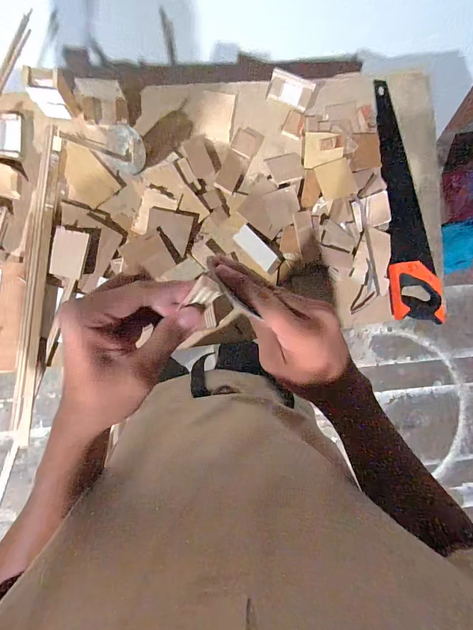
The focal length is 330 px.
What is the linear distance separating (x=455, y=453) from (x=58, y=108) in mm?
2011

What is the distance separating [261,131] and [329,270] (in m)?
0.319

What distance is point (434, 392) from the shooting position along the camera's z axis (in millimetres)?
1589

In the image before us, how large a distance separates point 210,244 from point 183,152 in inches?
7.30

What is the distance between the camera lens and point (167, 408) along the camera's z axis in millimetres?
409

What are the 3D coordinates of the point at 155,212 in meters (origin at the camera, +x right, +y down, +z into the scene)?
(-0.157, -0.198, 0.639)

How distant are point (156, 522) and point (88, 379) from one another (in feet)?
0.397

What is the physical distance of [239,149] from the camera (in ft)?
2.224

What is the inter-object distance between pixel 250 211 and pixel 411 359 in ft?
4.029

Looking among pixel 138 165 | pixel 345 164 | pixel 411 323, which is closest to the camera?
pixel 138 165

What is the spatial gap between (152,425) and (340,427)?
0.203 metres

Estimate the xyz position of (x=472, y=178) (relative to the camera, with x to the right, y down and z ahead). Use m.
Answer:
(1.040, -0.602, 1.459)

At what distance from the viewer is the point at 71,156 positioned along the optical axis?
62.8cm

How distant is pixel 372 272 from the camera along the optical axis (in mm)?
708

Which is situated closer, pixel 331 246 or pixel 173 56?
pixel 331 246

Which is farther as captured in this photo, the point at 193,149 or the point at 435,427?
the point at 435,427

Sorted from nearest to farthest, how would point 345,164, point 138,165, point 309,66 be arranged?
point 138,165 → point 345,164 → point 309,66

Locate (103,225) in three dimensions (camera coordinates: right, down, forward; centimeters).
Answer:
(-25.4, -17.1, 63.4)

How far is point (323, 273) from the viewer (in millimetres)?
699

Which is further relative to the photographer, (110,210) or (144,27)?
(144,27)

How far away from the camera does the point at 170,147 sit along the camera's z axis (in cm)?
64.8

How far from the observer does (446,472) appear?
1.600 meters

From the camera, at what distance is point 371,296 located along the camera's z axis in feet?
2.341
